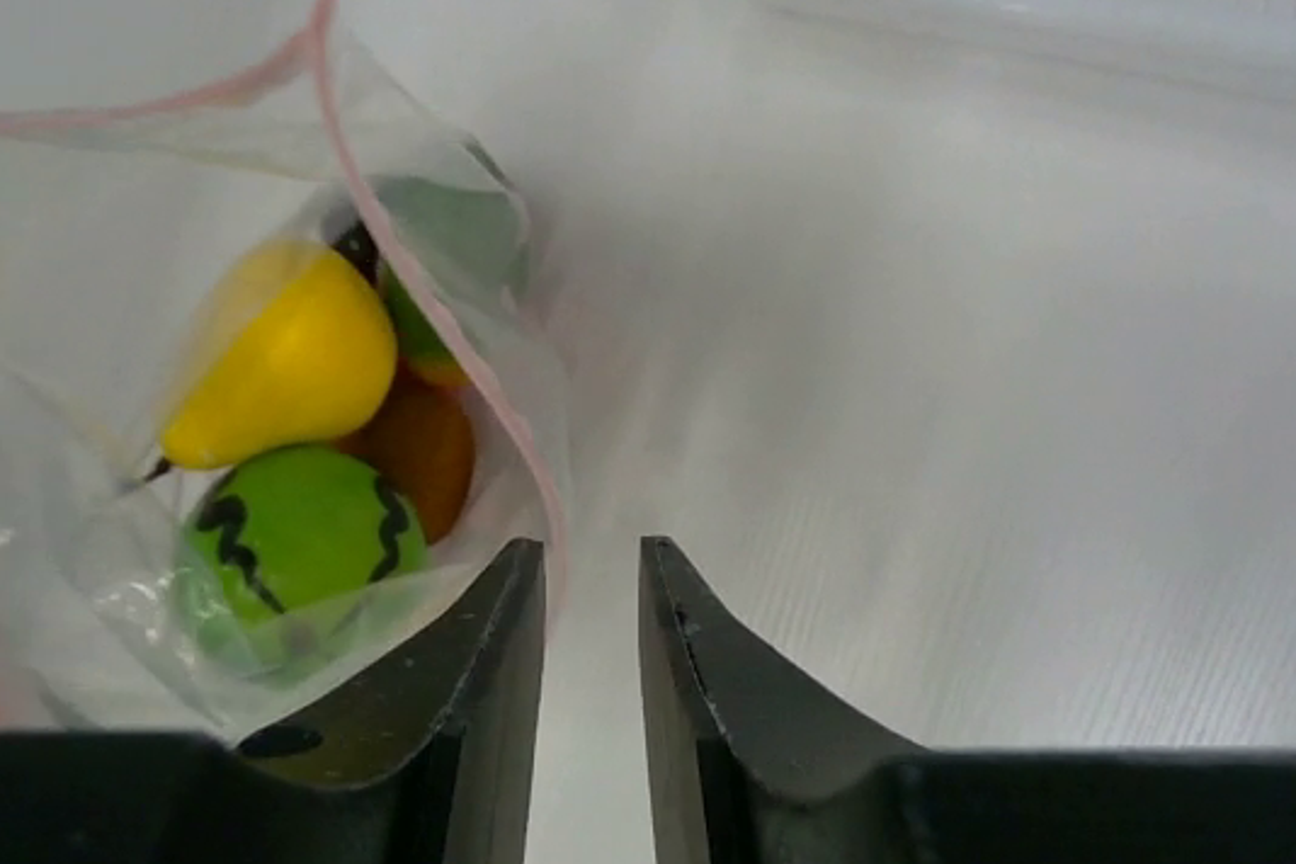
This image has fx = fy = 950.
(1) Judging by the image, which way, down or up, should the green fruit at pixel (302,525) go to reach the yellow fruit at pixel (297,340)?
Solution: up
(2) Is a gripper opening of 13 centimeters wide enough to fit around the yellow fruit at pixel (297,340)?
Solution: yes
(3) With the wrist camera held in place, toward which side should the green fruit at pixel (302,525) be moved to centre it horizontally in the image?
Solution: right
